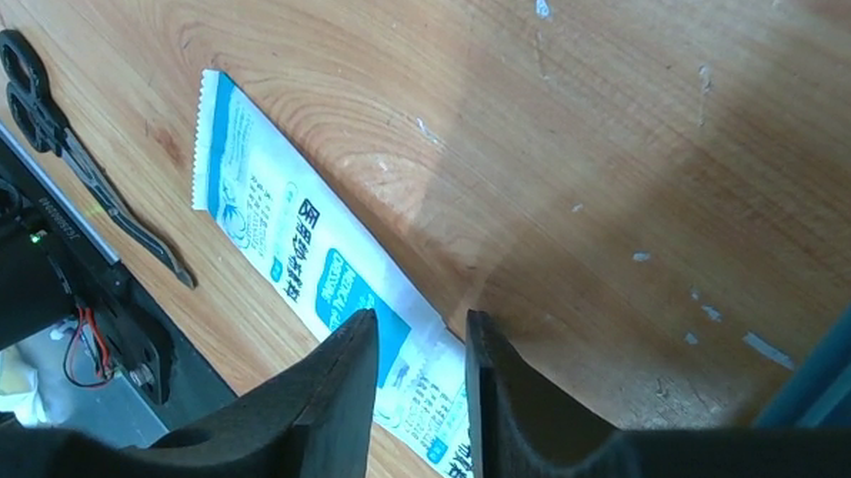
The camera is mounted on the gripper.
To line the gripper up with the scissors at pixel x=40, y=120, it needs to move 180 millimetres to the left.
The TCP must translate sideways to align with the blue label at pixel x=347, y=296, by 21 millimetres to the left.
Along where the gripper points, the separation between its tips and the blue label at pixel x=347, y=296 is 17 millimetres.
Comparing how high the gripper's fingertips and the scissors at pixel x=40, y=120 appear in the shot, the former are lower.
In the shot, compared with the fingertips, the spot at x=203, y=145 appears higher.
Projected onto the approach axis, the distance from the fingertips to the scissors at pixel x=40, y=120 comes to 141 millimetres.
